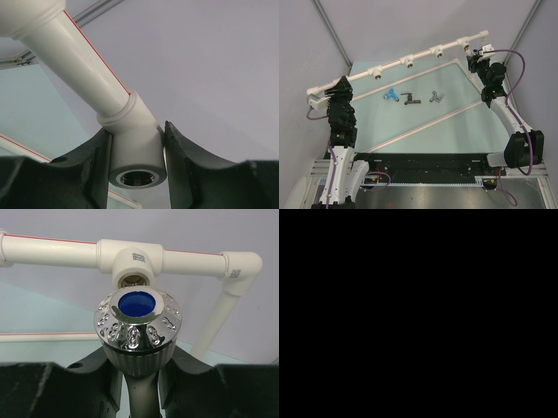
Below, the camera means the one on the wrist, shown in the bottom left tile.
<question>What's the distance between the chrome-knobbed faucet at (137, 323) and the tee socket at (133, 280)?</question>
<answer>The Euclidean distance from the chrome-knobbed faucet at (137, 323) to the tee socket at (133, 280) measures 3.5 in.</answer>
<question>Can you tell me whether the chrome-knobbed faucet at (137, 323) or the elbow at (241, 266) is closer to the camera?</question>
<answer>Between the chrome-knobbed faucet at (137, 323) and the elbow at (241, 266), the lens is nearest to the chrome-knobbed faucet.</answer>
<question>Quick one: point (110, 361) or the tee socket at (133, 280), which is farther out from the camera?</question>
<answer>Seen from the camera, of the tee socket at (133, 280) and point (110, 361) the further one is the tee socket at (133, 280).</answer>
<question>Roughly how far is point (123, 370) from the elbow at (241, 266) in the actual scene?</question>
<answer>Between point (123, 370) and the elbow at (241, 266), the distance is 7.0 in.</answer>
